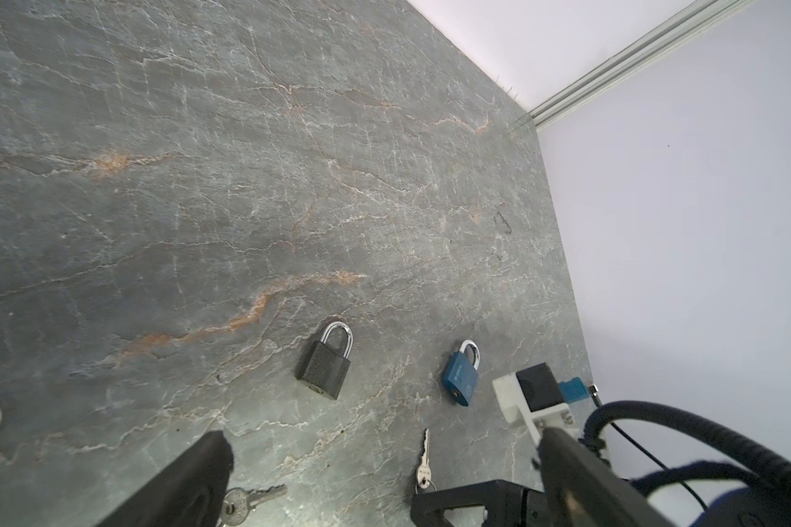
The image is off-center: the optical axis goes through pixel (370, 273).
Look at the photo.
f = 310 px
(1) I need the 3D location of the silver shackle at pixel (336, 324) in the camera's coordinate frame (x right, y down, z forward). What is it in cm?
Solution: (-3.2, 3.7, 24.0)
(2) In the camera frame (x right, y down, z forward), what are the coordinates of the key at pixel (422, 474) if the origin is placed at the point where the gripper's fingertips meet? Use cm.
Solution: (4.0, 11.0, 17.2)
